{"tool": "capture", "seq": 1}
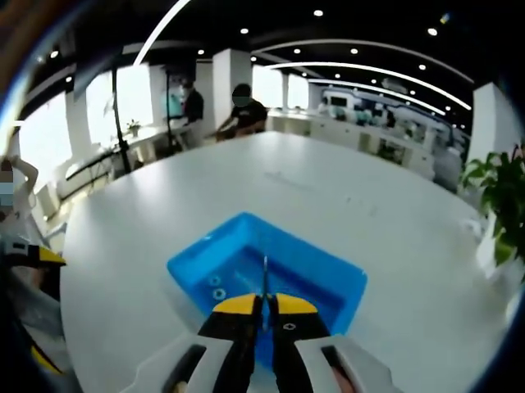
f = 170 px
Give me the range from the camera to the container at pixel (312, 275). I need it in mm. Looks like 184mm.
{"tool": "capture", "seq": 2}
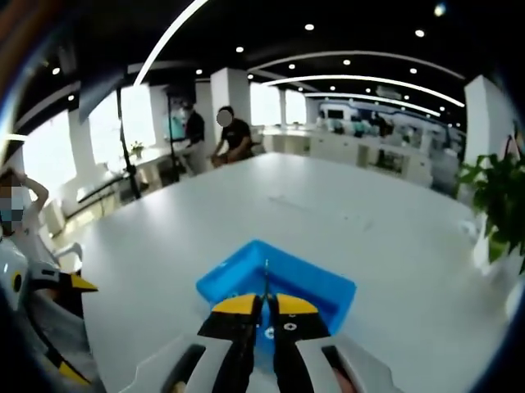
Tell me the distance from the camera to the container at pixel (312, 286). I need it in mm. That's 224mm.
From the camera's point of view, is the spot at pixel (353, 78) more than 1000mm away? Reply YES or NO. YES
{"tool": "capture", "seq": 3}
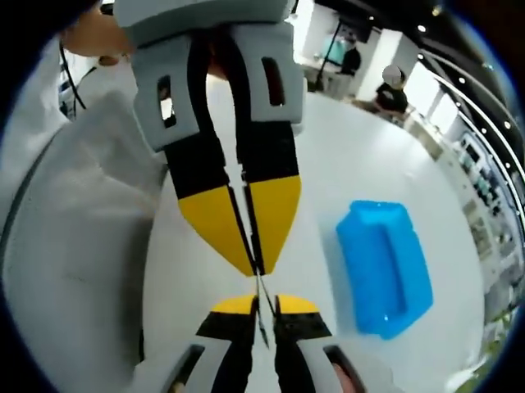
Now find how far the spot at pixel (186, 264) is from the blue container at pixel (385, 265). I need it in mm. Approximately 270mm.
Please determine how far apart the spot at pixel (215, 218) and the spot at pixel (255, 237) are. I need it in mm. About 19mm.
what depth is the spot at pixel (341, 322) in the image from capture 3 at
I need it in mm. Approximately 158mm.
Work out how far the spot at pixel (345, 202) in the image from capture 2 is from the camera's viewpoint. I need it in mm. About 481mm from the camera.
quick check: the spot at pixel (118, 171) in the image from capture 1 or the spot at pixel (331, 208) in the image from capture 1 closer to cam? That's the spot at pixel (331, 208) in the image from capture 1.
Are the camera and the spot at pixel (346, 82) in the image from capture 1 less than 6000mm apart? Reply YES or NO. YES
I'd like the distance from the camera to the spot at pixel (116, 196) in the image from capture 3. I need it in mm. The depth is 184mm.
